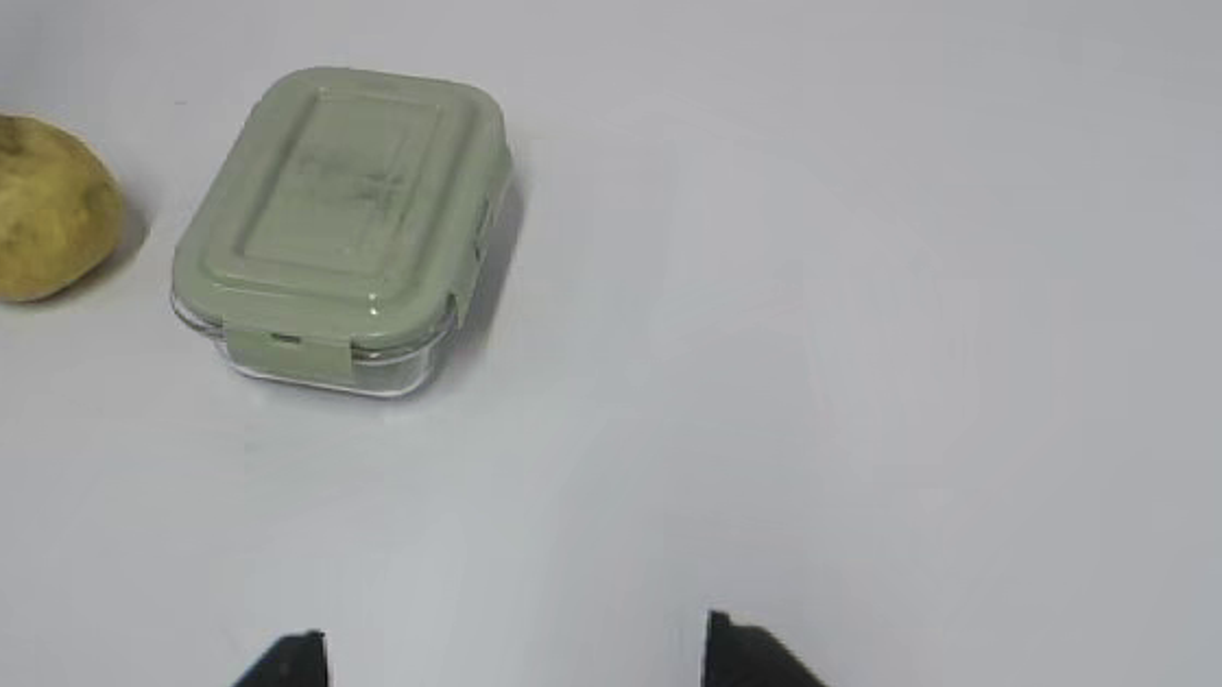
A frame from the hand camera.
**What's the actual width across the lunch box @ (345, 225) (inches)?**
From the image, the width of the lunch box @ (345, 225) is estimated at 4.2 in.

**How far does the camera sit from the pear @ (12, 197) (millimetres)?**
The depth of the pear @ (12, 197) is 405 mm.

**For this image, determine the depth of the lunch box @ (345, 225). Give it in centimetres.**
The lunch box @ (345, 225) lies at roughly 38.7 cm from the camera.

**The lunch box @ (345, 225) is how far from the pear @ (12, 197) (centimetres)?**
Measured in 3D, the distance from the pear @ (12, 197) to the lunch box @ (345, 225) is 13.0 cm.

